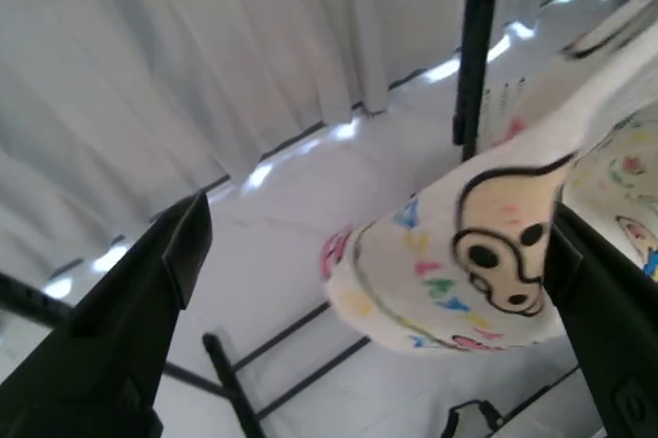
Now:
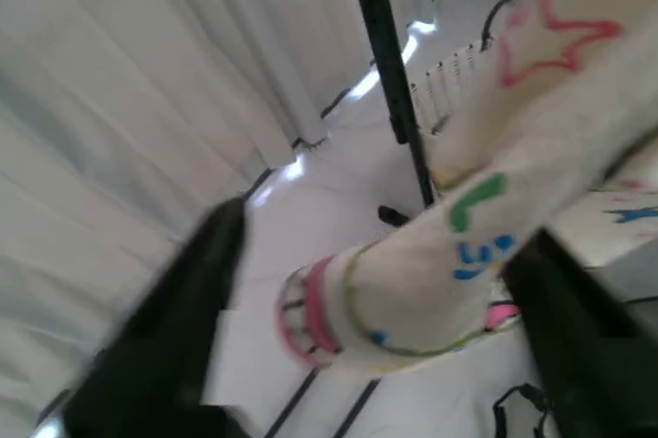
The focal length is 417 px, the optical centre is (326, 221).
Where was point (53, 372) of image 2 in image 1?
[76, 240]
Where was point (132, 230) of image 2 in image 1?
[180, 137]
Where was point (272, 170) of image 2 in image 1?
[325, 124]
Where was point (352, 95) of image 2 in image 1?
[426, 77]
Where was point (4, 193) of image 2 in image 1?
[79, 67]
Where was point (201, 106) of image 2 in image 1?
[279, 41]
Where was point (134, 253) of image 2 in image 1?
[175, 159]
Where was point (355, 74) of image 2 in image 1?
[436, 57]
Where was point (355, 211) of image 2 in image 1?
[389, 190]
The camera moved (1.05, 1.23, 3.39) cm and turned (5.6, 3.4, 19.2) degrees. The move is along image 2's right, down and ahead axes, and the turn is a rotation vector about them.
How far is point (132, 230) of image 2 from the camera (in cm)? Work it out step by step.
In image 1: (180, 137)
Lens distortion: small
Corrected for the turn = (180, 137) rotated by (-5.6, -3.4, -19.2) degrees = (140, 234)
Shift in x = 140 - 132 = 8 px, too small to triangulate
Estimated depth ≈ 125.8 cm
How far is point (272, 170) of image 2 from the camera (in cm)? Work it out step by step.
In image 1: (325, 124)
Lens distortion: small
Corrected for the turn = (325, 124) rotated by (-5.6, -3.4, -19.2) degrees = (276, 175)
Shift in y = 175 - 170 = 5 px, too small to triangulate
Estimated depth ≈ 149.9 cm
